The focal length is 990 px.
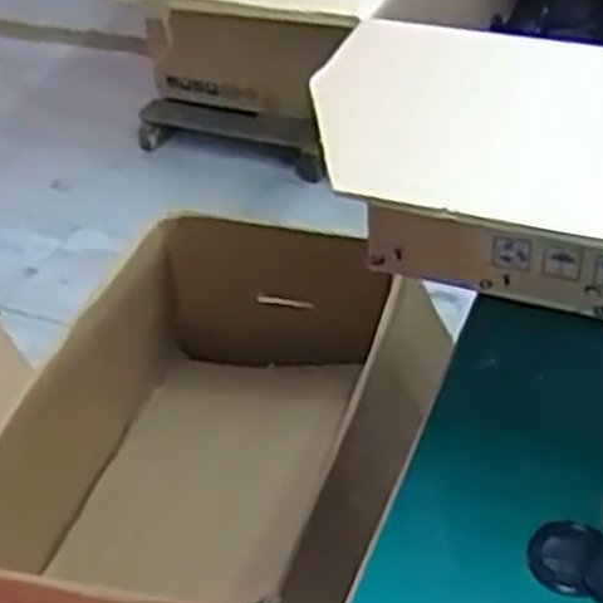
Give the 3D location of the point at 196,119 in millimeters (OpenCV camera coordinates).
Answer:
(-252, -435, 2394)

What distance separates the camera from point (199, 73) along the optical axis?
235.7 cm

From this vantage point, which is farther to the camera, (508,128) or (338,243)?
(338,243)

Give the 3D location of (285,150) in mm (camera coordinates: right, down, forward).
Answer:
(-36, -343, 2264)

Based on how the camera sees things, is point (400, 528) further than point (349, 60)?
No

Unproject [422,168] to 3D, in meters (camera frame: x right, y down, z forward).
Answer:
(0.095, -0.104, 0.785)

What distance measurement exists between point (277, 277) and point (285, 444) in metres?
0.293

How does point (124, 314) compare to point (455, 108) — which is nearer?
point (455, 108)

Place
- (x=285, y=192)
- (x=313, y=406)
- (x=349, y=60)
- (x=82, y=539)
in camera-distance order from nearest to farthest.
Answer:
(x=349, y=60) → (x=82, y=539) → (x=313, y=406) → (x=285, y=192)

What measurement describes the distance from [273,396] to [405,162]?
787 mm

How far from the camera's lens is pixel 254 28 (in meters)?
2.143

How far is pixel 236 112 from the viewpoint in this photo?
7.617ft

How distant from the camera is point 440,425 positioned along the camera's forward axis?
0.679m

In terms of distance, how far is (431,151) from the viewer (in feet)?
2.517

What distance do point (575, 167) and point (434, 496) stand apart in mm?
269

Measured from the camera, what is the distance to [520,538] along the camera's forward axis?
1.982 feet

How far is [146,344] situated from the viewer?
147.7 cm

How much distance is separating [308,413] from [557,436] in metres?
0.796

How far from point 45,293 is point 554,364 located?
4.925 ft

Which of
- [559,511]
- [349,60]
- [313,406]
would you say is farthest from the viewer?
[313,406]

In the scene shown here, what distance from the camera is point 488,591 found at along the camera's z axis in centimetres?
57.7

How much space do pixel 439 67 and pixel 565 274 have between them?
0.183 m

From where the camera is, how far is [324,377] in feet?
5.041
